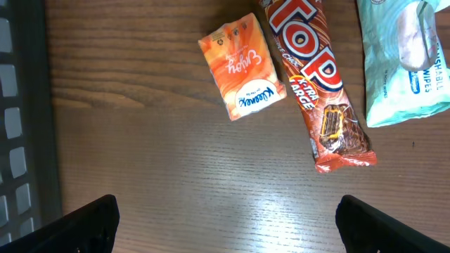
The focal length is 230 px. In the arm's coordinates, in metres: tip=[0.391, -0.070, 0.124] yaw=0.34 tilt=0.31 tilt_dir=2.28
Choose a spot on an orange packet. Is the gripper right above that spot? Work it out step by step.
Orange packet: pixel (235, 49)
Going straight down, the gripper lands at: (241, 139)
Offset right in the picture ≈ -0.005 m
Offset up in the picture ≈ 0.080 m
Picture right, in the arm's axes = (cos(yaw), sin(yaw)) = (cos(0.34), sin(0.34)) = (0.943, 0.333)
Picture up, in the arm's axes = (-sin(yaw), cos(yaw)) = (-0.333, 0.943)
Move = offset right × picture right + offset up × picture up = -0.005 × (0.943, 0.333) + 0.080 × (-0.333, 0.943) = (-0.031, 0.074) m
Target = tip + move = (0.391, -0.070) + (-0.031, 0.074) = (0.360, 0.004) m
Distance to move = √((-0.031)² + 0.074²) = 0.080 m
Lined up (within 0.02 m)? 0.080 ≥ 0.02, so no
